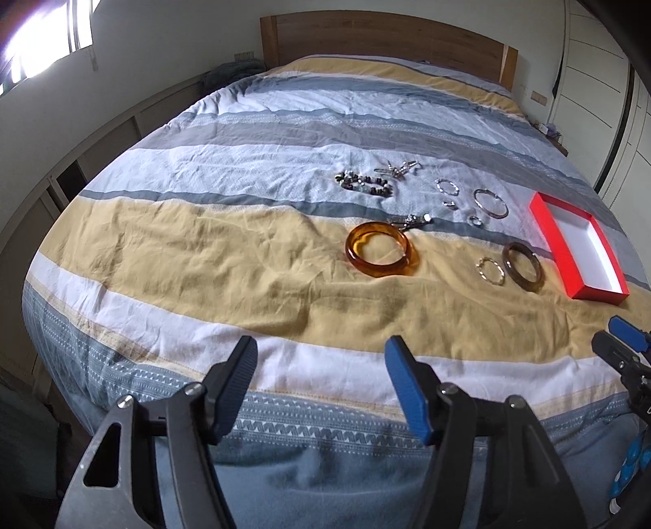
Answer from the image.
please estimate depth for the point at (124, 189)
In centimeters, please. It's about 37.8 centimetres away.
Report the depth value at the point at (315, 172). In centimeters, please. Close to 37.5 centimetres.
distance from camera to the point at (156, 143) in centimeters? The camera is 50.7 centimetres from the point at (156, 143).
From this vantage point, how far off is the point at (191, 138) in centimeters? Roughly 50.8 centimetres.
